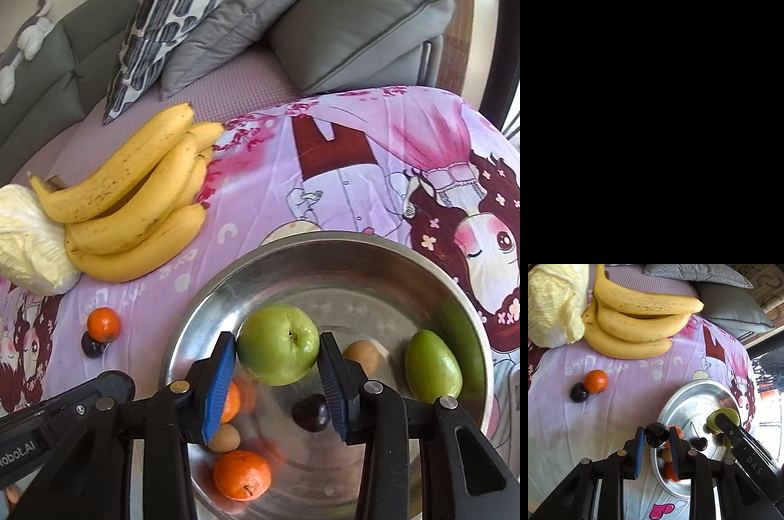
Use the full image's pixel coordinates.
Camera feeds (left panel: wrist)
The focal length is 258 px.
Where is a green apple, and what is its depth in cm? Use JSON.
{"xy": [277, 344], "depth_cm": 10.6}
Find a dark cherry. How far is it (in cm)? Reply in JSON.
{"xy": [310, 413], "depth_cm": 14.9}
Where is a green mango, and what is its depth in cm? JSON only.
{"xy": [432, 367], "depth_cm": 13.0}
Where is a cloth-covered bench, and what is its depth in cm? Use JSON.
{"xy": [310, 175], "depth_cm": 24.1}
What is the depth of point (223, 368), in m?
0.10
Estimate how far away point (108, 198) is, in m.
0.19
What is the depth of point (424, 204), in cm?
19.8
